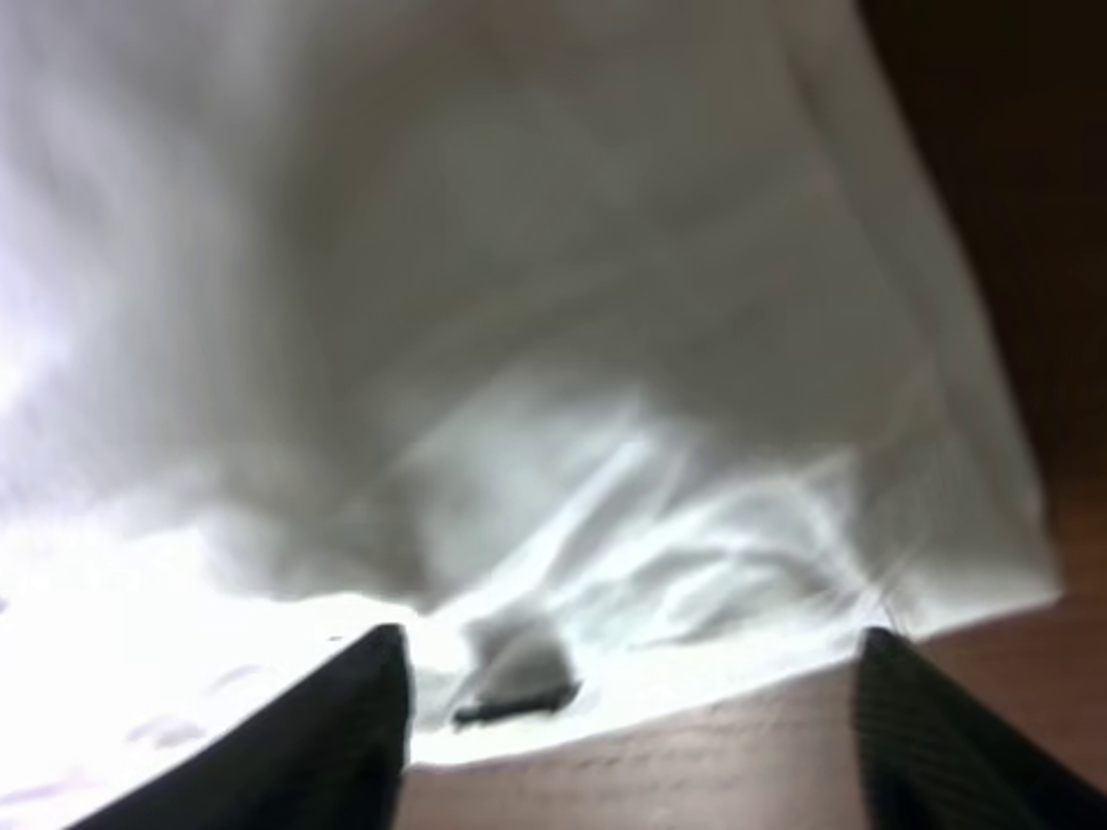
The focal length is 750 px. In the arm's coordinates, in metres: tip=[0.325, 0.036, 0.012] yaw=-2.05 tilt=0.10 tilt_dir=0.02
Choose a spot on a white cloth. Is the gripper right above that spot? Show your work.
White cloth: pixel (441, 323)
Going straight down, the gripper lands at: (639, 585)
Gap right in the picture ≈ -0.029 m
Gap up in the picture ≈ 0.040 m
Picture right, in the arm's axes = (cos(yaw), sin(yaw)) = (cos(-2.05), sin(-2.05)) = (-0.461, -0.887)
Picture up, in the arm's axes = (-sin(yaw), cos(yaw)) = (0.887, -0.461)
Move = gap right × picture right + gap up × picture up = -0.029 × (-0.461, -0.887) + 0.040 × (0.887, -0.461) = (0.049, 0.007) m
New position = tip + move = (0.325, 0.036) + (0.049, 0.007) = (0.374, 0.043) m
Length of the move = √(0.049² + 0.007²) = 0.049 m
Lined up (within 0.02 m)? 0.049 ≥ 0.02, so no
